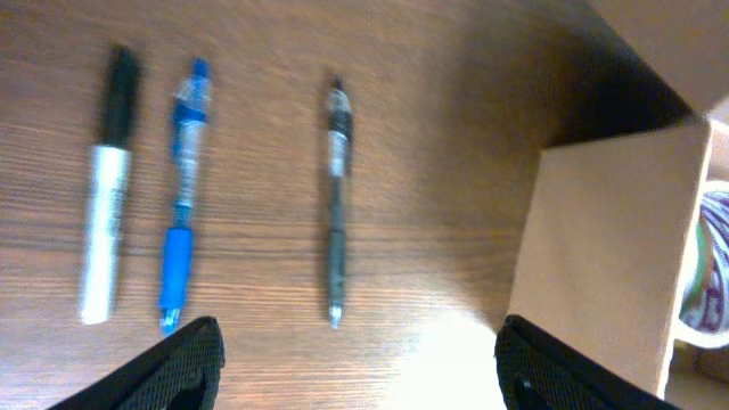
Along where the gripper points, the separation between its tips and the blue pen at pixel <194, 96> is 123 millimetres.
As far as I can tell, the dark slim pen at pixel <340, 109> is 209 millimetres from the camera.
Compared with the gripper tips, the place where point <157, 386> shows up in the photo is lower.
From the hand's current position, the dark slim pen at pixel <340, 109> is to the left.
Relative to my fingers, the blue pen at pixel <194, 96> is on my left.
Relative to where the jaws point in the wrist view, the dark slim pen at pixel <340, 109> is 29 millimetres up.
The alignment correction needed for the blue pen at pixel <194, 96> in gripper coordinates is 87 millimetres left and 40 millimetres up.
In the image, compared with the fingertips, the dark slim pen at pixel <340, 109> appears higher.
